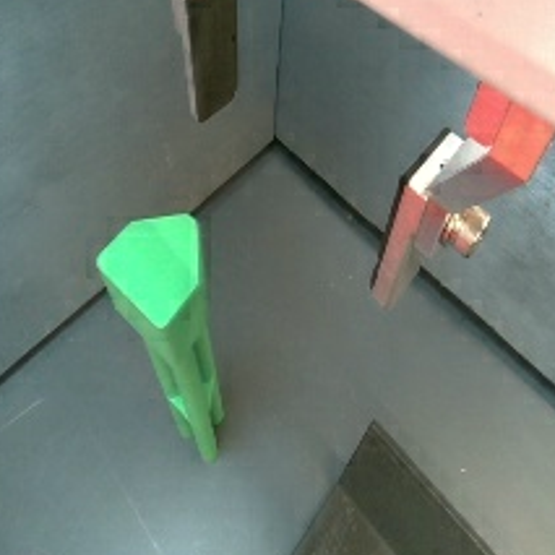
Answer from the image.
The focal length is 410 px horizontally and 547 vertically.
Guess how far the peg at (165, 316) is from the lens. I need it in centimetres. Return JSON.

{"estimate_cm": 15.0}

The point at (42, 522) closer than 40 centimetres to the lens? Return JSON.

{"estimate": true}

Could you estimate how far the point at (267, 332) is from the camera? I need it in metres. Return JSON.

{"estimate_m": 0.321}

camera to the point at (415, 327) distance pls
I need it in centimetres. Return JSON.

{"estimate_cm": 32.6}

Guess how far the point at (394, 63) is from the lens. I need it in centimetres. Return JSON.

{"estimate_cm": 34.9}

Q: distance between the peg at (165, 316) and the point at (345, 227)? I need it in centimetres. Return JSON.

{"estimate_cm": 24.7}

